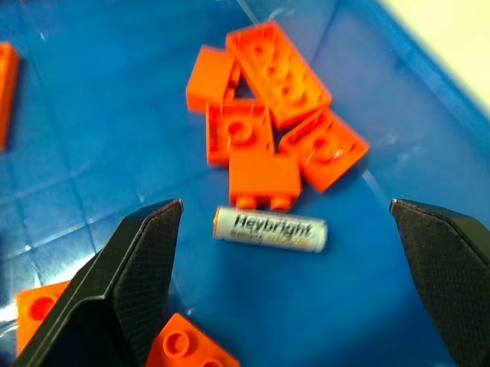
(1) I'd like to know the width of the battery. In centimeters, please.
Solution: 1.4 centimeters
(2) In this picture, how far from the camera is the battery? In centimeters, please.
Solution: 12.7 centimeters
